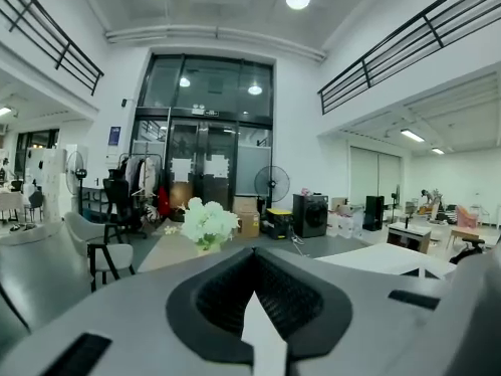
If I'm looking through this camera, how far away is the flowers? 38.2 cm
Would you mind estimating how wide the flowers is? 14.7 cm
